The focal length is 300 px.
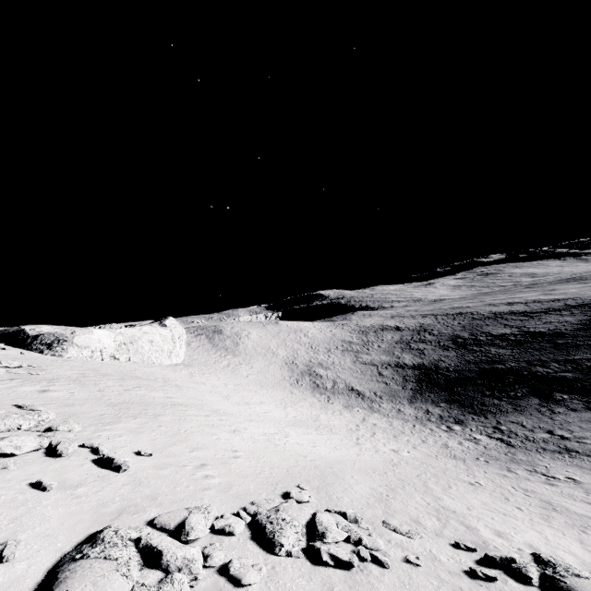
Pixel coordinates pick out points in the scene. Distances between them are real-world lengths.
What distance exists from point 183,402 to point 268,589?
63.4 feet

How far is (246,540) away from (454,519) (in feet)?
31.7

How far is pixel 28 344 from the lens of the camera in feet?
111

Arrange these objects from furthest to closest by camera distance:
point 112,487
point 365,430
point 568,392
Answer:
point 568,392 → point 365,430 → point 112,487

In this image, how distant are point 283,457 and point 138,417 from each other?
8.91 meters

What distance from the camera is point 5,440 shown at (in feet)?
34.9

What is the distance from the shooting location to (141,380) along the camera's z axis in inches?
1169

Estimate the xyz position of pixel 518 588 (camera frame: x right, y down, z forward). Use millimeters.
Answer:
(6155, 8093, 8156)

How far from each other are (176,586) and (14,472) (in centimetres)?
762

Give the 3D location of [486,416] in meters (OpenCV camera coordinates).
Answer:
(22.26, 14.18, 34.50)

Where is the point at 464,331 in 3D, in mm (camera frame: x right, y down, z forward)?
(39173, 8479, 68688)

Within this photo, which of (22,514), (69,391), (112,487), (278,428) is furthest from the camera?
(278,428)

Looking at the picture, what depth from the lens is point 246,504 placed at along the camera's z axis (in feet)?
35.6

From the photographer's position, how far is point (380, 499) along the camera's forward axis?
13922mm

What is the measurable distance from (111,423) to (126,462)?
17.6 ft

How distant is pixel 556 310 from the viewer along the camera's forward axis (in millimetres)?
67562

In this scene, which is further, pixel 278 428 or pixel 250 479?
pixel 278 428

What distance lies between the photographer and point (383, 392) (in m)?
47.9

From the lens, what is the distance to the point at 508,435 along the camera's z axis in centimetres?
2902

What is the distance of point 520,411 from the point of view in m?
33.3

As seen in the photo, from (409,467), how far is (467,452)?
342 inches

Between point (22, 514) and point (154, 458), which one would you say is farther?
point (154, 458)

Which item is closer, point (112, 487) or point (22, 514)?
point (22, 514)
